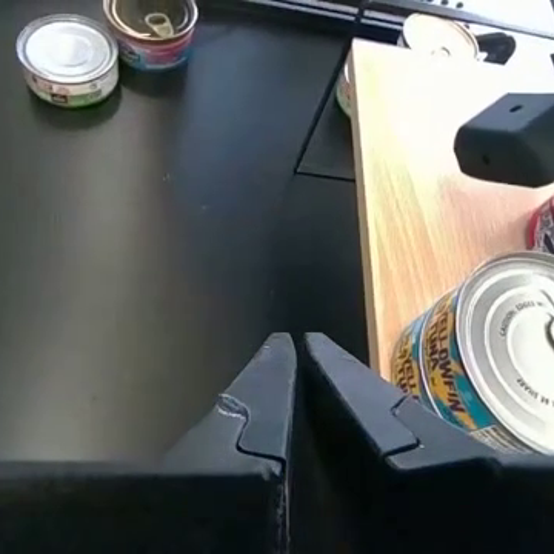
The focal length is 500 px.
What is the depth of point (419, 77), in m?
0.345
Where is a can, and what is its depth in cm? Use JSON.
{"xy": [65, 45], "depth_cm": 45.8}
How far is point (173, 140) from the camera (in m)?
0.467
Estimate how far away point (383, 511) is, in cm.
6.1
